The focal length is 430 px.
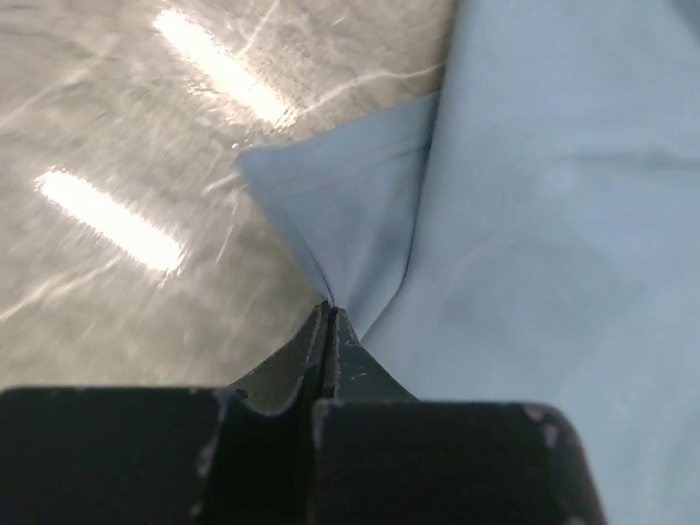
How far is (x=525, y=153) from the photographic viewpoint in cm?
22.1

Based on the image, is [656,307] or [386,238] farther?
[656,307]

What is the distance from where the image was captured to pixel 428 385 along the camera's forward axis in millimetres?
246

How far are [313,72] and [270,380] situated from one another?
0.153m

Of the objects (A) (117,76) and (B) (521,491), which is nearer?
(B) (521,491)

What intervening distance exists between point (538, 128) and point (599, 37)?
5.5 cm

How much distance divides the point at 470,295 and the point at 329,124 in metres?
0.120

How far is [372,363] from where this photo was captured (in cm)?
9.4

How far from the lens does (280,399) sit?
7.2cm

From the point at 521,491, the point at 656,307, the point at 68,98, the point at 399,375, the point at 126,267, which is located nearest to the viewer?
the point at 521,491

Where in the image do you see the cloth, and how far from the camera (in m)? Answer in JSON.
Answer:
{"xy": [525, 220], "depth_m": 0.233}

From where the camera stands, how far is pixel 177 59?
0.177 m

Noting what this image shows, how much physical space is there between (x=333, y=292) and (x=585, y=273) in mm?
153

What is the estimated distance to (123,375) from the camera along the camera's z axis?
20.6cm

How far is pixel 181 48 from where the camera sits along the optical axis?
0.176 metres

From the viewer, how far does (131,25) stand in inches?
6.71

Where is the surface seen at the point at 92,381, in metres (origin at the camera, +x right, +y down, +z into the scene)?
(-0.123, 0.056, 0.203)

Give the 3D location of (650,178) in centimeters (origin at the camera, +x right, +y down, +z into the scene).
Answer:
(17.5, -5.0, 24.6)
